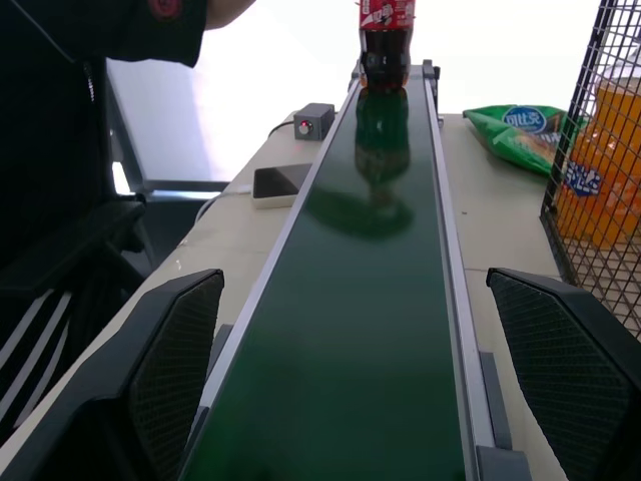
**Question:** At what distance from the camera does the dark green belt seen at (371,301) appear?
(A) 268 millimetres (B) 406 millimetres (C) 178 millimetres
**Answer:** C

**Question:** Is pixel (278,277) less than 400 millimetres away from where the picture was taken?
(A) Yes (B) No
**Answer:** A

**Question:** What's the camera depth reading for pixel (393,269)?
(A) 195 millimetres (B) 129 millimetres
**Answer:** A

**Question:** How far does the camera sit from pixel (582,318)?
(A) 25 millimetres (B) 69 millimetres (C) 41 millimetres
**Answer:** B

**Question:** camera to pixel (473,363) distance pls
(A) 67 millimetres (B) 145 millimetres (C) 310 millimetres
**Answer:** B

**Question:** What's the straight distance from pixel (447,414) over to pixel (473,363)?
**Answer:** 23 millimetres

